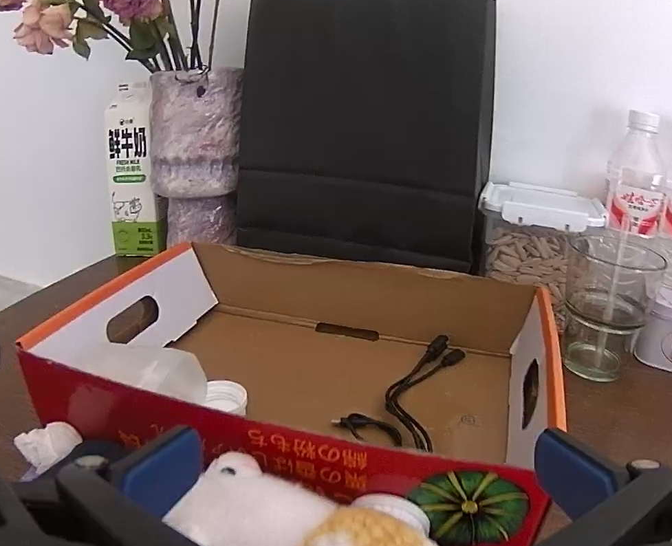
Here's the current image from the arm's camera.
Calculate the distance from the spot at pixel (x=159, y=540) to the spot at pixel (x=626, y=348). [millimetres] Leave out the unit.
415
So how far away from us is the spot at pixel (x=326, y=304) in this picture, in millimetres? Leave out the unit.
462
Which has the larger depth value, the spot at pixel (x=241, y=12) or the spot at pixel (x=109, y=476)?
spot at pixel (x=241, y=12)
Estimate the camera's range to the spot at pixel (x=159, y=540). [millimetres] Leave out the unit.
62
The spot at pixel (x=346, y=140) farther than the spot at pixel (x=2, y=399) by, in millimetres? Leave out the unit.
138
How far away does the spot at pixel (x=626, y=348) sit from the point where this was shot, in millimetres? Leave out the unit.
377
